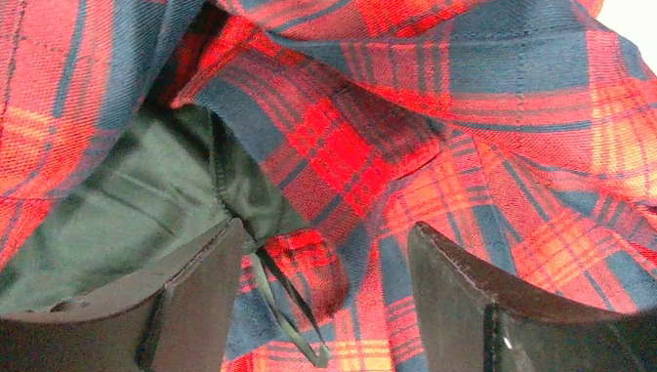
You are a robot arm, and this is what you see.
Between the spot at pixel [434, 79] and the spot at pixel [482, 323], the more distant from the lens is the spot at pixel [434, 79].
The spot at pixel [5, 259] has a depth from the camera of 5.7 in.
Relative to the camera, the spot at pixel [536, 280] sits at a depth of 9.3 in.
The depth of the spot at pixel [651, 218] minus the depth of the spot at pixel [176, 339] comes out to 2.5 in.
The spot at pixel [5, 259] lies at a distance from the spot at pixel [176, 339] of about 3.9 in.
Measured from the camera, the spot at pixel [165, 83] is 7.6 in away.
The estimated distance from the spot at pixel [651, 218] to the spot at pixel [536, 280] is 3.8 in.
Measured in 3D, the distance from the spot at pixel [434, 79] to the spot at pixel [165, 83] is 4.8 in.
